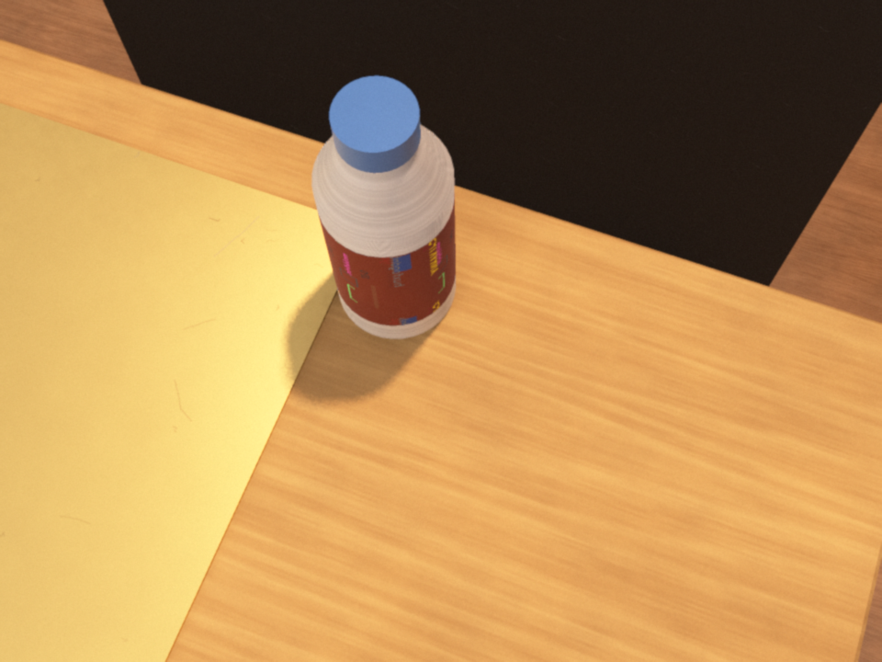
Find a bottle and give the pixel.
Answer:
(387, 210)

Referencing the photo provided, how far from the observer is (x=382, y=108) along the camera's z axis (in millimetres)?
365

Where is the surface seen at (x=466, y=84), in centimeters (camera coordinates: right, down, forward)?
(2.5, -24.2, 107.8)

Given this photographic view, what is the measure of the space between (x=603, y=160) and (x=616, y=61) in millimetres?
161

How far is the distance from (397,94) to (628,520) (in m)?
0.20

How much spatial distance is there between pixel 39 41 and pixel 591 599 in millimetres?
1405

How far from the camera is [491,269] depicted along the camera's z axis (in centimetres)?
49.3

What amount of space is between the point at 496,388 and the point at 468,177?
0.80 metres

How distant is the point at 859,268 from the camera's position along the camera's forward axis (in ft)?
4.64

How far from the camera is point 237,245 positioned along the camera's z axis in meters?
0.50

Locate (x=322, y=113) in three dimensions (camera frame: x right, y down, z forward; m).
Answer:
(-0.133, -0.244, 1.234)

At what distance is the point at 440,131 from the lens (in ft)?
3.86

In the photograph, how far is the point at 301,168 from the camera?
1.690ft

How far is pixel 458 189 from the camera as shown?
1.670ft

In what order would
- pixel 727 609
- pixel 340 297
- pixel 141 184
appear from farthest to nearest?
pixel 141 184, pixel 340 297, pixel 727 609

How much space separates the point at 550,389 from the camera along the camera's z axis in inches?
18.54

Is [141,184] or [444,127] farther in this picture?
[444,127]

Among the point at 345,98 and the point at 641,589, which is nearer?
the point at 345,98
